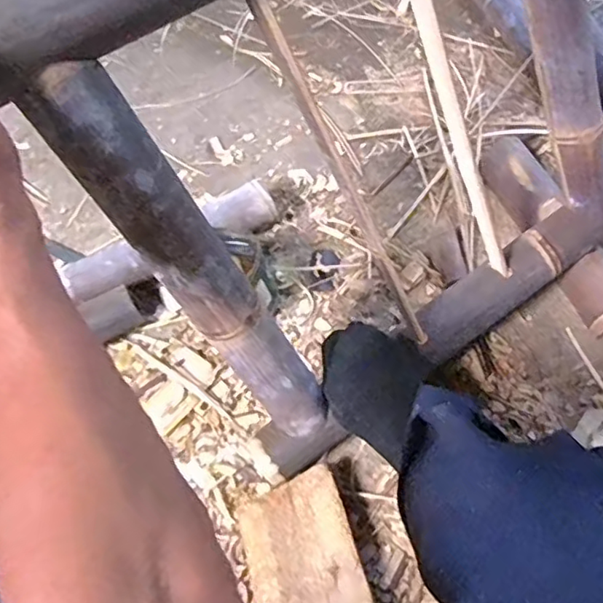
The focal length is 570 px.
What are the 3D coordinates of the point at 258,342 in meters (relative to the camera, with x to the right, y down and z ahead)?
(-0.038, 0.037, 0.564)

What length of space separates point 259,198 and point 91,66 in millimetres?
436

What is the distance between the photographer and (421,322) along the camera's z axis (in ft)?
2.228

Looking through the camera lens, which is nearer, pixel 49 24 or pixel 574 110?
pixel 49 24

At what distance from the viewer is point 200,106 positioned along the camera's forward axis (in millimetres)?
988

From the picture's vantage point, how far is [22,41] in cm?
35.2

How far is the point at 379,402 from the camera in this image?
0.655m

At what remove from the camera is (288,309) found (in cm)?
80.4

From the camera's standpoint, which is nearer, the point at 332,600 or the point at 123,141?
the point at 123,141

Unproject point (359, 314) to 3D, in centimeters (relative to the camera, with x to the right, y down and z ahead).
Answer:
(8.3, 1.5, 79.4)

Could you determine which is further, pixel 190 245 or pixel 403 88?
pixel 403 88

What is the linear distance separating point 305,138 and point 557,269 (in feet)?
1.488

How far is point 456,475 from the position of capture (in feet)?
1.336

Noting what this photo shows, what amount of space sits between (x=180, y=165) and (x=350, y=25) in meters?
0.409

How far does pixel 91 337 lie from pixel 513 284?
51.0 cm

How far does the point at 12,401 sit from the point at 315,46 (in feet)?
2.876

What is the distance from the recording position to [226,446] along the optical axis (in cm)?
75.4

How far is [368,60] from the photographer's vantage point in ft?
3.190

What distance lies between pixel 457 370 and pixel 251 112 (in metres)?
0.544

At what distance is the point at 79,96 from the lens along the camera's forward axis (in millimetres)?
385

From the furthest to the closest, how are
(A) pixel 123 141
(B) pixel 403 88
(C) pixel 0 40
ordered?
(B) pixel 403 88 > (A) pixel 123 141 > (C) pixel 0 40

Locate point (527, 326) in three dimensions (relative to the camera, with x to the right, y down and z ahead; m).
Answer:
(0.304, 0.033, 0.737)

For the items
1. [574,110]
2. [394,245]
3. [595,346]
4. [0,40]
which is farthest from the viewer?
[394,245]
